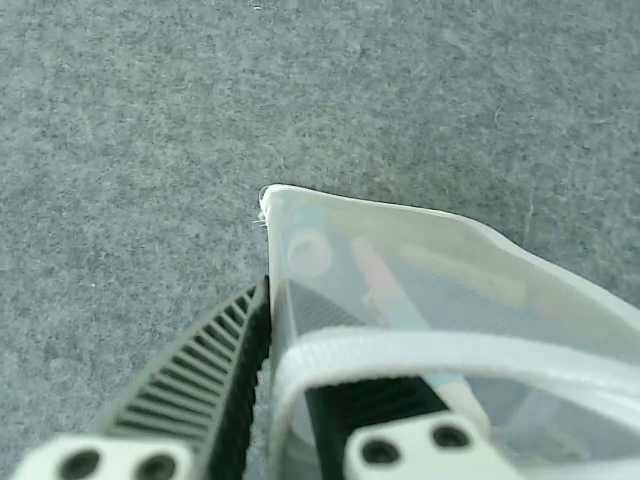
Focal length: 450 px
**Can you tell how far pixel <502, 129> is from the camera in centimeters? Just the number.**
29.1

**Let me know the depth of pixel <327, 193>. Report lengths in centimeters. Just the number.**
27.7

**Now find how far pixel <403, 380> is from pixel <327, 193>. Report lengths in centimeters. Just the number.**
19.0

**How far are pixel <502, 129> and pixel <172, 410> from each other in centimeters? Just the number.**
27.2

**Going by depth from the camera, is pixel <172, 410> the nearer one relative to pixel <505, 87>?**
yes

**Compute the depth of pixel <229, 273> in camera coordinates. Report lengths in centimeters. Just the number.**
26.6

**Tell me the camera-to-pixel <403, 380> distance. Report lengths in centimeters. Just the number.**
9.7

